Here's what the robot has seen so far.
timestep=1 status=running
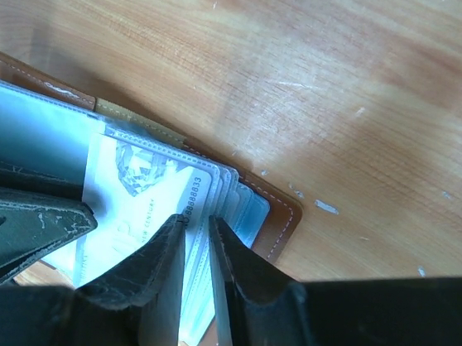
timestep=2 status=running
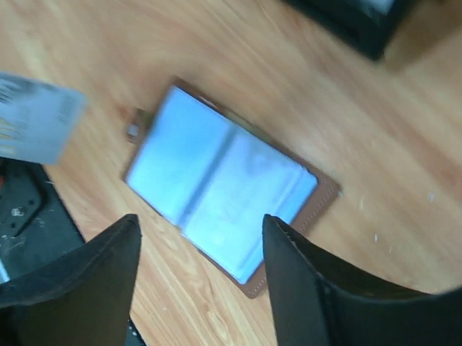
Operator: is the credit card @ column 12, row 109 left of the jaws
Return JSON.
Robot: {"estimate": true}
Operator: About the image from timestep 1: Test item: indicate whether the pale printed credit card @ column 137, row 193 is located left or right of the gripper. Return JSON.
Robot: {"estimate": "left"}
